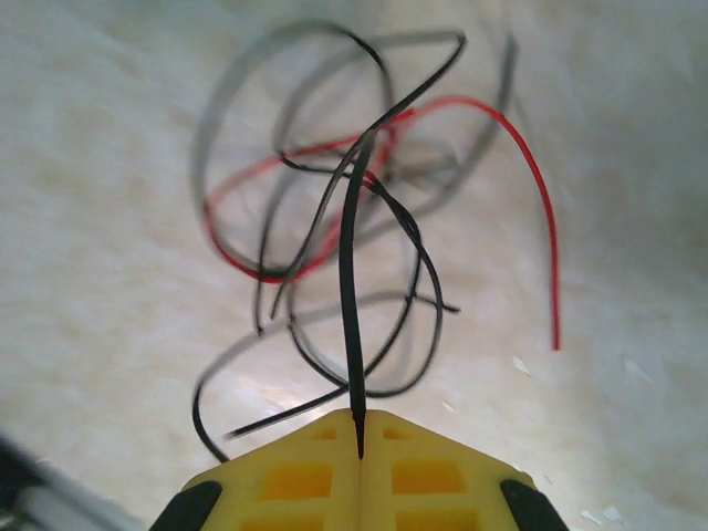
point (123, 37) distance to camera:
30cm.
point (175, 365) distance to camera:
28cm.
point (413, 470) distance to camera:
7cm.
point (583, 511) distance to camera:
22cm.
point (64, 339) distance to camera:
31cm.
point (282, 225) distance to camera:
26cm.
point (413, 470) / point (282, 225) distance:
21cm.
